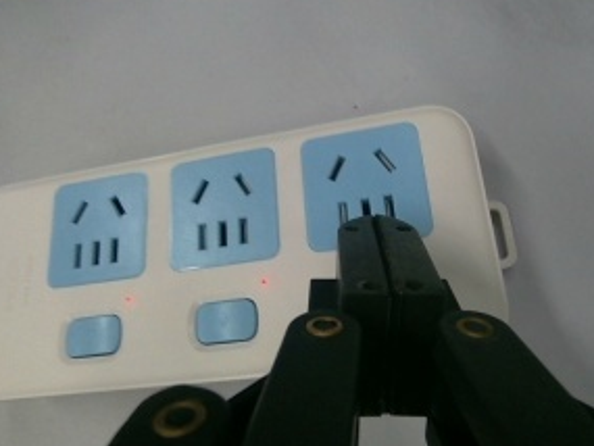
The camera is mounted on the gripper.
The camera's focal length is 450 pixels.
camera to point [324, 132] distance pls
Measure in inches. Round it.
Approximately 5 in.

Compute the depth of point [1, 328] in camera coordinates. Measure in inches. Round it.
Approximately 6 in.

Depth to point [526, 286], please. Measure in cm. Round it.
Approximately 13 cm.

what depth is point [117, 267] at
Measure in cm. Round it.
Approximately 14 cm.

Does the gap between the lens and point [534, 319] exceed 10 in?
No.

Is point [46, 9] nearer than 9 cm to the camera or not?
No.

